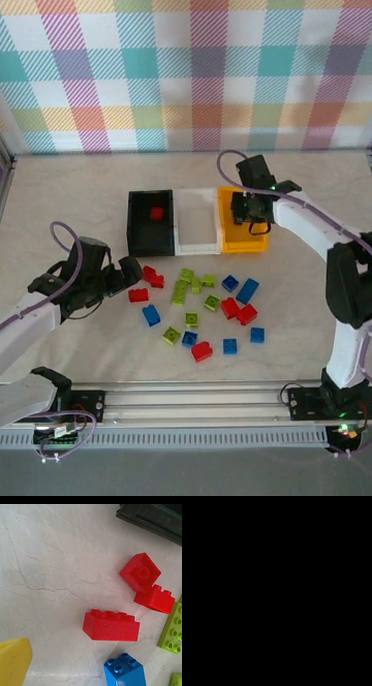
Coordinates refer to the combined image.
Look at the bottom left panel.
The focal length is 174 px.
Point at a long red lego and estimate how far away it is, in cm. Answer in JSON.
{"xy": [110, 625], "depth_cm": 15.8}
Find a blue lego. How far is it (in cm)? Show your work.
Location: (125, 670)
Edges: (104, 669), (143, 669)
Span in pixels = 143 - 104 = 39 px
Physical span: about 4.2 cm
Depth = focal length * physical span / span in pixels = 174 * 4.2 / 39 = 18.7 cm
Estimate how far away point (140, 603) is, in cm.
19.6
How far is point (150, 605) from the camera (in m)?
0.180
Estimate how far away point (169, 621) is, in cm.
22.6
